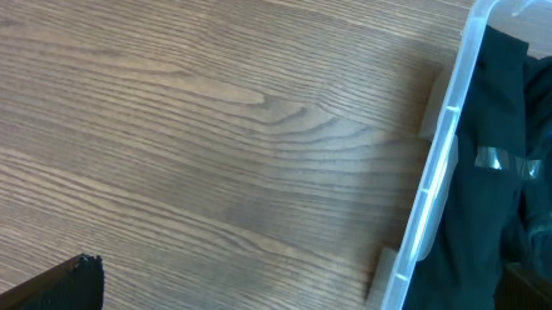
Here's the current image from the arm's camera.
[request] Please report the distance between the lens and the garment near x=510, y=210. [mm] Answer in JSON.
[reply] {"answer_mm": 249}
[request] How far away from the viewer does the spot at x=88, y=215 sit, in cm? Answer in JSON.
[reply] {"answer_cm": 38.8}
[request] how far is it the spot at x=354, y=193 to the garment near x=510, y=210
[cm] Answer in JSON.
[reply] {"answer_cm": 14.1}
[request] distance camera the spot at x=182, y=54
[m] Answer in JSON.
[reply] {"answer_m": 0.389}
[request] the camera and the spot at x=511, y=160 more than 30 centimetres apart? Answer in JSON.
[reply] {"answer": false}
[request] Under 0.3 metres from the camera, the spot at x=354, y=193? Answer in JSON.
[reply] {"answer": false}
